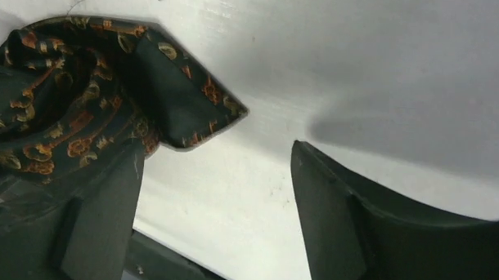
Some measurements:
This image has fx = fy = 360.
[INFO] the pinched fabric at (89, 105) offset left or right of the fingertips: left by 56 millimetres
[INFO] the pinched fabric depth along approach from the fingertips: 18 millimetres
